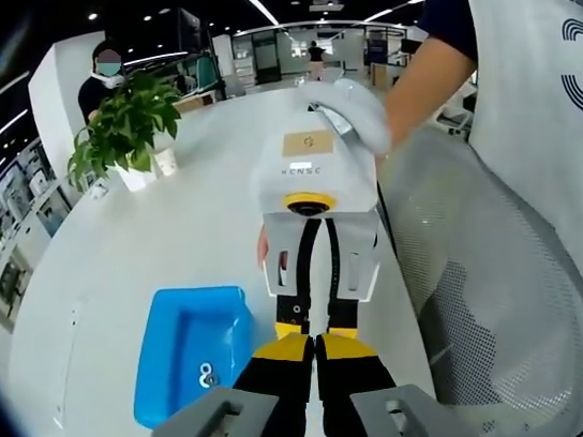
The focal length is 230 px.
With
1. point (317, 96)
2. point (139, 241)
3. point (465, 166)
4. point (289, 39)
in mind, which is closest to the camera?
point (317, 96)

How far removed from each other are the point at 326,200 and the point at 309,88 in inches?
2.73

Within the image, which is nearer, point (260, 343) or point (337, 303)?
point (337, 303)

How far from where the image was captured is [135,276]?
0.33 m

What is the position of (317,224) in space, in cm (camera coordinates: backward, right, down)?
(-16.9, 2.0, 0.4)

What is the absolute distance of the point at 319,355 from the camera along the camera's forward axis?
90 mm

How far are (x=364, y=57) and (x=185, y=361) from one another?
20.730 feet

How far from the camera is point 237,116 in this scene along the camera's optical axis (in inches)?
39.00

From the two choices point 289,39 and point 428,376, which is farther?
point 289,39

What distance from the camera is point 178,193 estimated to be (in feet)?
1.67

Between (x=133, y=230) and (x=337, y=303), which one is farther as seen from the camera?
(x=133, y=230)

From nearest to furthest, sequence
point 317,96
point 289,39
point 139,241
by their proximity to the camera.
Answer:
point 317,96, point 139,241, point 289,39

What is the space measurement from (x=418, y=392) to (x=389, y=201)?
0.34m

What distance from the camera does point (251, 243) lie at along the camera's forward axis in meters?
0.34

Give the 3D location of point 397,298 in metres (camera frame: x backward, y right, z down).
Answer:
(-0.237, 0.125, 0.095)

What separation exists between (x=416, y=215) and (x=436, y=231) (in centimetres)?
4.5

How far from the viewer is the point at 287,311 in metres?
0.16

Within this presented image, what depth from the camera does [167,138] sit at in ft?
1.93

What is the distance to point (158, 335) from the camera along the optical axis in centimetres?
20.6

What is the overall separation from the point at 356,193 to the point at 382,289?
0.19 metres

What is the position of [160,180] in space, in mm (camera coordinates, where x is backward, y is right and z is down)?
(-595, -397, -119)

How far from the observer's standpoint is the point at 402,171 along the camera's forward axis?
0.33 meters

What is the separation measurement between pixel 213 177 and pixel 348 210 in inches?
18.79
